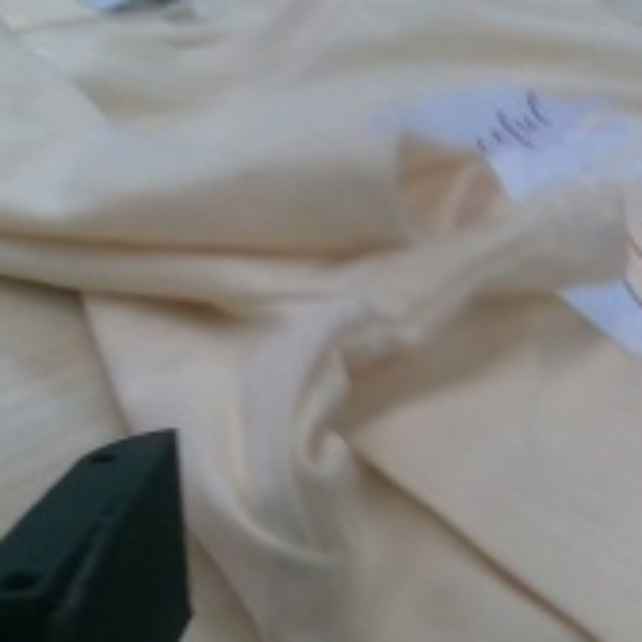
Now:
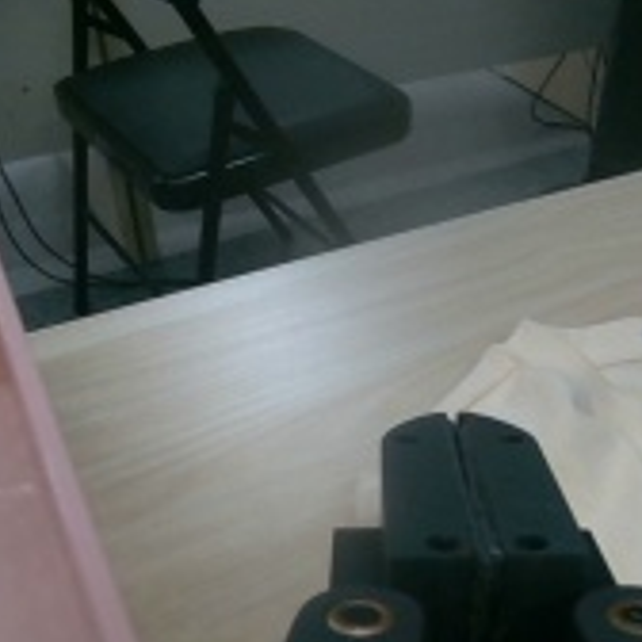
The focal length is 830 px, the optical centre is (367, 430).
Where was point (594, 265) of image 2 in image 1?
out of view
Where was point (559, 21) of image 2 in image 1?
out of view
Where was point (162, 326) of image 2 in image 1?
out of view
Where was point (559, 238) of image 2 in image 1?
out of view
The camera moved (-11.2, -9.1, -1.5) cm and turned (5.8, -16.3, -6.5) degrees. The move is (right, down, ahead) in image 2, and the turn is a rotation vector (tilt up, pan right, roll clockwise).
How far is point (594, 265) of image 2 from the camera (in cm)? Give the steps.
In image 1: out of view, so can't triangulate
Depth by eye ≈ 39.0 cm
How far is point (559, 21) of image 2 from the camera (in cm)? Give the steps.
In image 1: out of view, so can't triangulate
Depth by eye ≈ 163.4 cm
